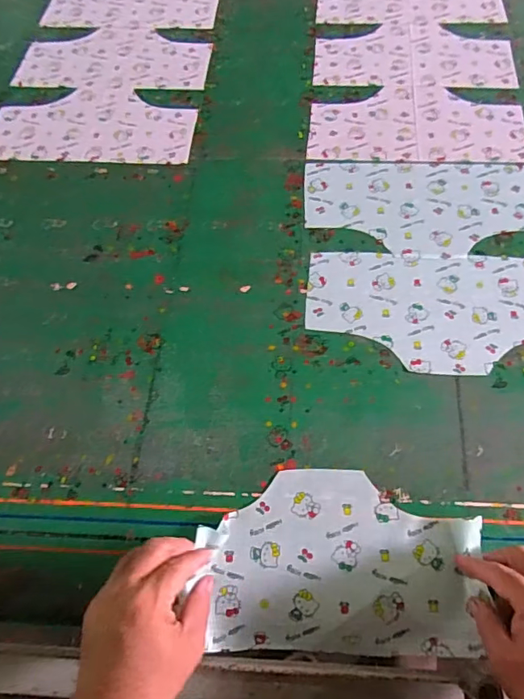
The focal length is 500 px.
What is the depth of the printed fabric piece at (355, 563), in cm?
49.3
